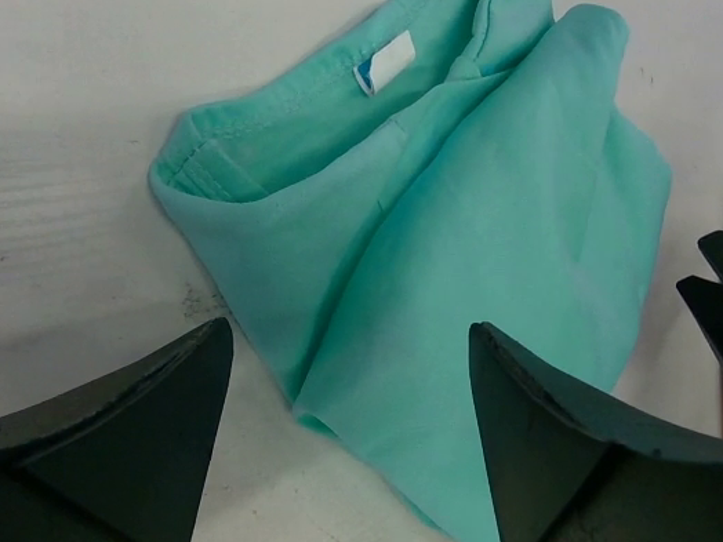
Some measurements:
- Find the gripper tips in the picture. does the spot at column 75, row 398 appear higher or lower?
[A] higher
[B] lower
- [B] lower
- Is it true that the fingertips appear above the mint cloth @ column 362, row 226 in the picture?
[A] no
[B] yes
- [A] no
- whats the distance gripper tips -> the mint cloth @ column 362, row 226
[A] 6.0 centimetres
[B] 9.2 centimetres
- [A] 6.0 centimetres
